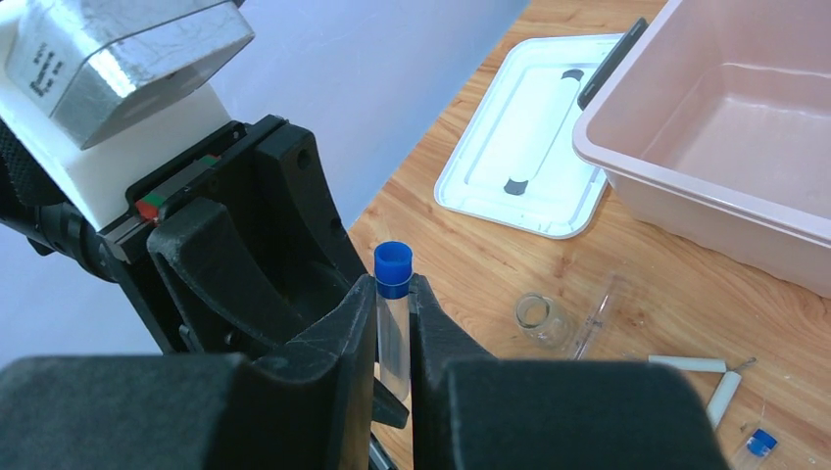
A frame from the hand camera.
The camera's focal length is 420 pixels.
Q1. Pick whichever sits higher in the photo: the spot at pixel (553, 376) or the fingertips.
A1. In the photo, the fingertips appear higher than the spot at pixel (553, 376).

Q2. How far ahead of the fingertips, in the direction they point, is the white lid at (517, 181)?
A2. About 12.4 in, forward only.

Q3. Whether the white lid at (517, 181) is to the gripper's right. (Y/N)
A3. Y

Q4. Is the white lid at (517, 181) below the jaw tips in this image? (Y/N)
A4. N.

